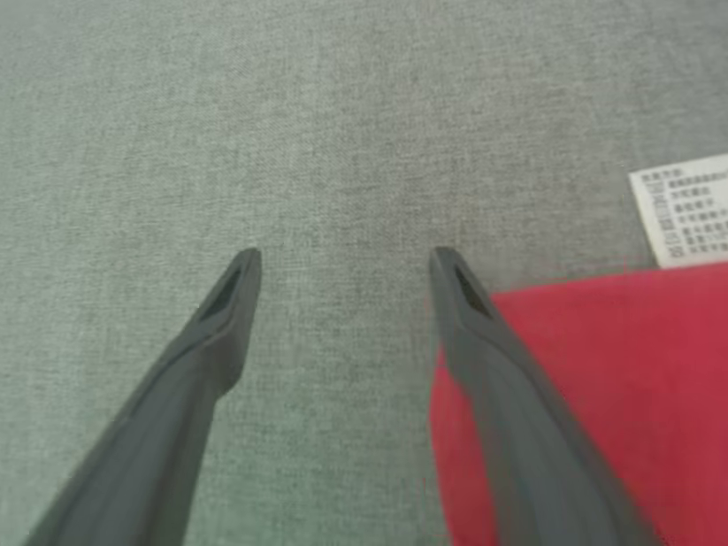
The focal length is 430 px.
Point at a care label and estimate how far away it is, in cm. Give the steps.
Location: (703, 207)
Endpoints: (693, 159), (713, 262)
Span in pixels = √((713 − 693)² + (262 − 159)²) = 105 px
Real span ≈ 2.5 cm
Distance = focal length × real span ÷ span in pixels = 430 × 2.5 ÷ 105 = 10.2 cm
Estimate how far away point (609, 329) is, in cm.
9.5
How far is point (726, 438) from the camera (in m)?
0.085
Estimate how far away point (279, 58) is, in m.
0.137
